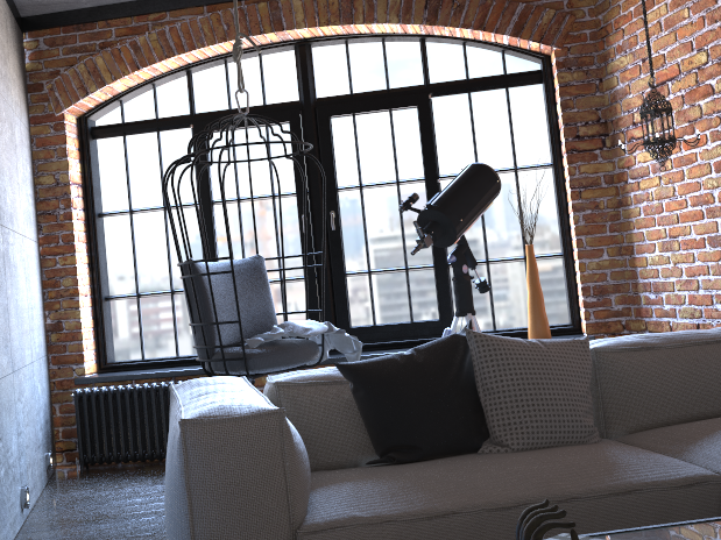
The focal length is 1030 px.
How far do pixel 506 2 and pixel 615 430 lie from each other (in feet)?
10.1

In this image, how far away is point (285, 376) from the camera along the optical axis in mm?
3383

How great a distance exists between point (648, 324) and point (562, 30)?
166cm

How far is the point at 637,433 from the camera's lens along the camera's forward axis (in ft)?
11.1

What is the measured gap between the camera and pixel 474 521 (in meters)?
2.60

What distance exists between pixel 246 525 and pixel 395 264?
1629 inches

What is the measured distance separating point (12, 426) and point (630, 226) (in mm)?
3307

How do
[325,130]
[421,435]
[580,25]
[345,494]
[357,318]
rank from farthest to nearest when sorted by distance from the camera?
[357,318], [325,130], [580,25], [421,435], [345,494]

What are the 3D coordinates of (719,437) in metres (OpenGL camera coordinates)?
(1.02, -0.47, -3.07)

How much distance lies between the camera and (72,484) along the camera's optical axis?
5464 millimetres

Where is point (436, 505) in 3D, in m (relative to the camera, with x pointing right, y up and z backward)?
(0.19, -0.58, -2.62)

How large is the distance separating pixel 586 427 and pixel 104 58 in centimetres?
399

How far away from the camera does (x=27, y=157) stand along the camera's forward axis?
5824 millimetres

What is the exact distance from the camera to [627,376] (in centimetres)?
345

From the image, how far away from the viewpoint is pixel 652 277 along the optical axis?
5.45 meters

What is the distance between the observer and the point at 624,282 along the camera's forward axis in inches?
227

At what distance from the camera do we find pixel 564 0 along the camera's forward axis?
5.78 meters

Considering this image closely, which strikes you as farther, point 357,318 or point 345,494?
point 357,318

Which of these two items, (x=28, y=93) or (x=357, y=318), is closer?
(x=28, y=93)

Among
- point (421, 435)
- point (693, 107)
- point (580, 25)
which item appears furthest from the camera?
point (580, 25)

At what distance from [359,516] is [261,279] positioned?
235 cm

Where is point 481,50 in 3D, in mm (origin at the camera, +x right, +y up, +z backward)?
(5062, 9208, -43402)

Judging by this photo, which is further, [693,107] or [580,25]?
[580,25]
